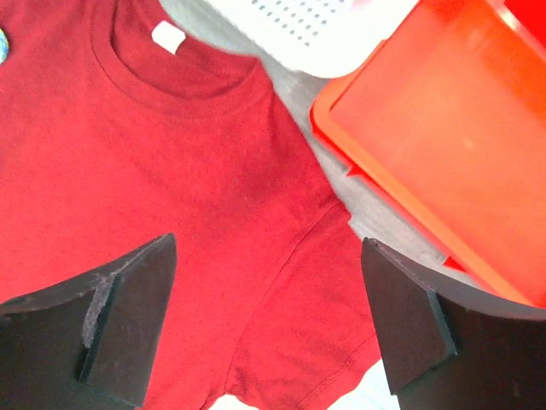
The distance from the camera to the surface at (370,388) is 35.5 centimetres.
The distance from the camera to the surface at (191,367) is 32.3 centimetres.
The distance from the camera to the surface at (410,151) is 35.7 centimetres.
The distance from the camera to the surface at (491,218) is 37.1 centimetres.
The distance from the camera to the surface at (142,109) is 31.8 centimetres.
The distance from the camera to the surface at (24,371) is 6.2 centimetres.
